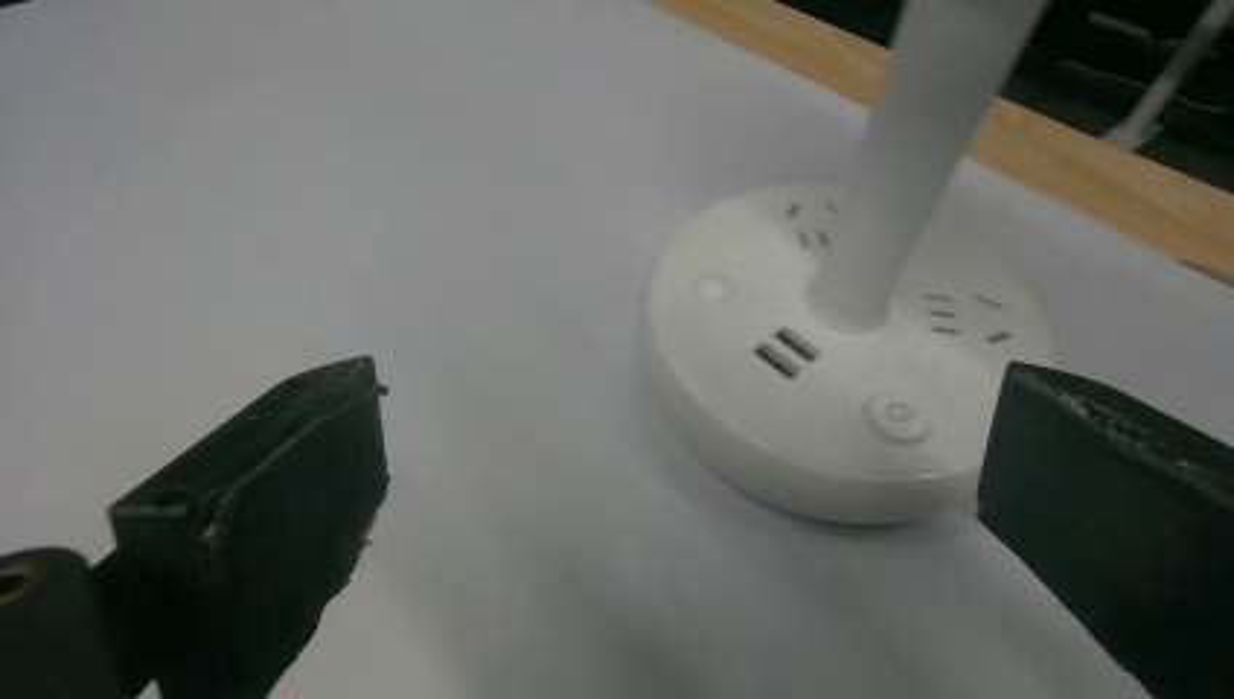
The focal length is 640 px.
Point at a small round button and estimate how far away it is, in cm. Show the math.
Pixel: (897, 415)
Edge pixels: (868, 416), (926, 416)
Span in the image = 926 − 868 = 58 px
Actual span ≈ 1.5 cm
Distance = focal length × actual span / span in the image = 640 × 1.5 / 58 = 16.6 cm
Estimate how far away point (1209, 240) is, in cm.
28.2
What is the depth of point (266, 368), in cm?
20.8
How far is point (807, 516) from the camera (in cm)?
17.6
